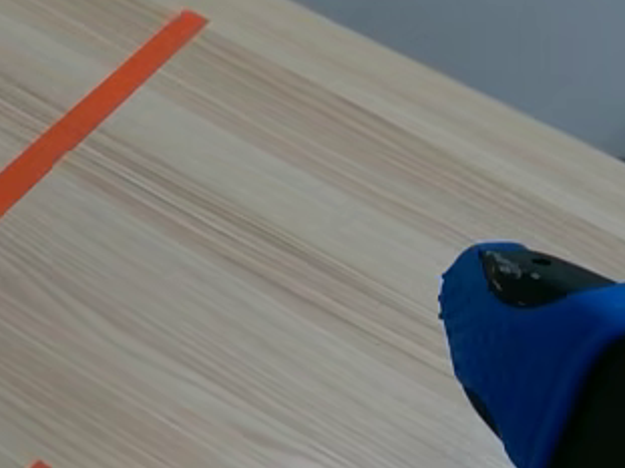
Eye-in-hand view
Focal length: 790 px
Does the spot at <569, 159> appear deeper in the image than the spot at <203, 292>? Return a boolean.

true

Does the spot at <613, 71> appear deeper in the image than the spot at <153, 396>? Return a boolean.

true

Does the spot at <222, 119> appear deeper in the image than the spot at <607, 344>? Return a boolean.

true

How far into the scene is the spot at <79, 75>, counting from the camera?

That's 468 millimetres.

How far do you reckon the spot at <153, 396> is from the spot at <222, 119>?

Looks like 192 millimetres.

